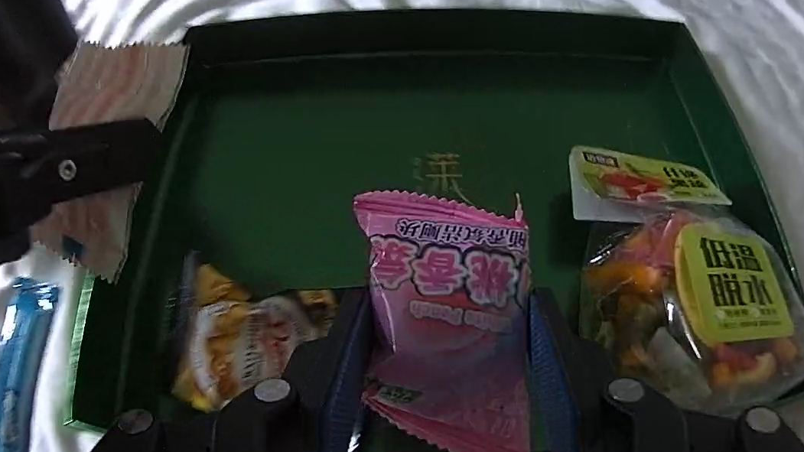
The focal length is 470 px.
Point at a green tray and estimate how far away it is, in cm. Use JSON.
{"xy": [298, 114], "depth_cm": 23.7}
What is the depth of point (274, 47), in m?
0.250
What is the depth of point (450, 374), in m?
0.102
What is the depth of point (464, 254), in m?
0.115
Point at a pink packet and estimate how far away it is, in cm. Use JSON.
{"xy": [447, 266], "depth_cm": 11.3}
